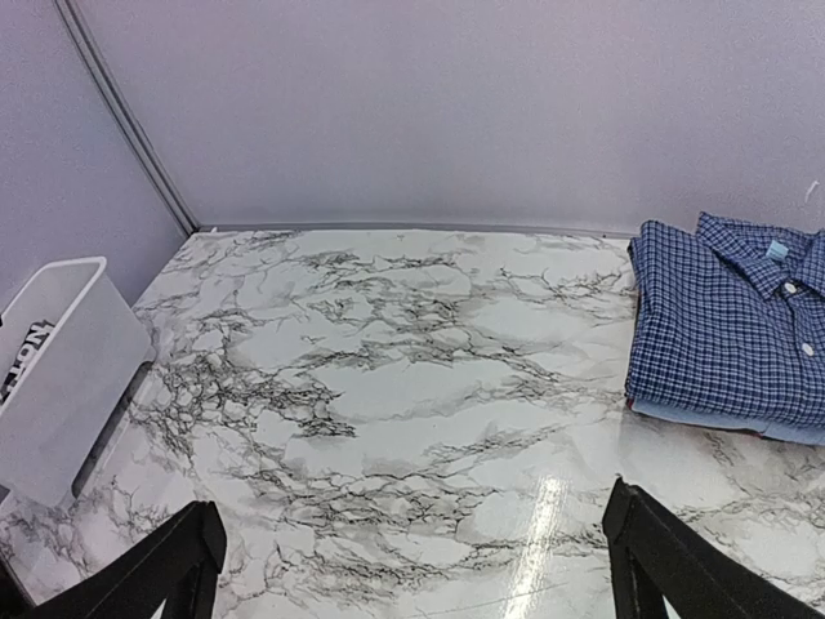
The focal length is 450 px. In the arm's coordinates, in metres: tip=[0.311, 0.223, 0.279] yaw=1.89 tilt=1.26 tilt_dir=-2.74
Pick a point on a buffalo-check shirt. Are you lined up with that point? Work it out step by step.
Buffalo-check shirt: pixel (728, 342)
Spot straight below the gripper: (493, 617)
Error right in the picture ≈ 0.219 m
Error up in the picture ≈ 0.148 m
Picture right, in the arm's axes = (cos(yaw), sin(yaw)) = (cos(1.89), sin(1.89)) = (-0.314, 0.949)
Picture up, in the arm's axes = (-sin(yaw), cos(yaw)) = (-0.949, -0.314)
Move = error right · picture right + error up · picture up = 0.219 · (-0.314, 0.949) + 0.148 · (-0.949, -0.314) = (-0.209, 0.161) m
New position = tip + move = (0.311, 0.223) + (-0.209, 0.161) = (0.102, 0.384) m
Distance to move = √((-0.209)² + 0.161²) = 0.264 m
Lined up (within 0.02 m)? 0.264 ≥ 0.02, so no
